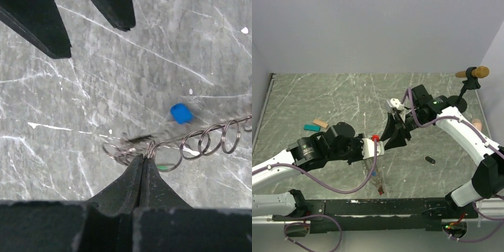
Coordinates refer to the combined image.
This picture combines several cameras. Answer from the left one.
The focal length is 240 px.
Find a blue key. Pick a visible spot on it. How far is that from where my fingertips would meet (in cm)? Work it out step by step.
Where the fingertips would meet: at (145, 162), depth ≈ 14.9 cm
Blue key: at (180, 112), depth ≈ 34.2 cm
Forward = object depth - fingertip depth = 34.2 - 14.9 = 19.3 cm
Right of the fingertips ≈ 4.3 cm
Down from the fingertips ≈ -4.8 cm
Straight-line distance = √(forward² + right² + down²) = √(19.3² + 4.3² + (-4.8)²) = 20.3 cm
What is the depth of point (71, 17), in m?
0.406
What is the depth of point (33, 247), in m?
0.030
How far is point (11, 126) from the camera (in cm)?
45.8
